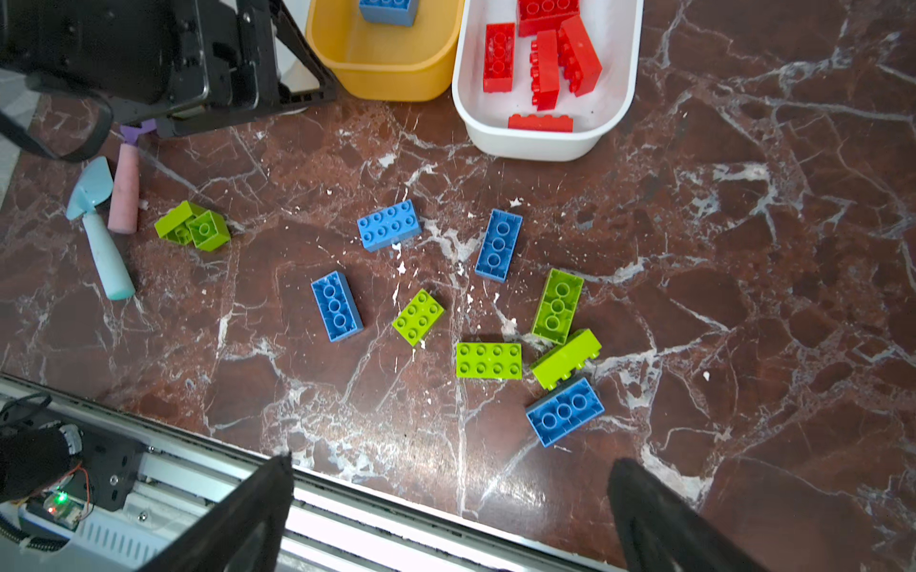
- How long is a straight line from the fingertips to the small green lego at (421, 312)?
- 24.0 cm
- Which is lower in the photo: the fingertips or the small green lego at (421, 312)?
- the fingertips
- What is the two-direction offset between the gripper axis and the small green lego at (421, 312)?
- left: 2.2 cm; down: 8.3 cm
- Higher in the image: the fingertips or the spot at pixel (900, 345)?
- the spot at pixel (900, 345)
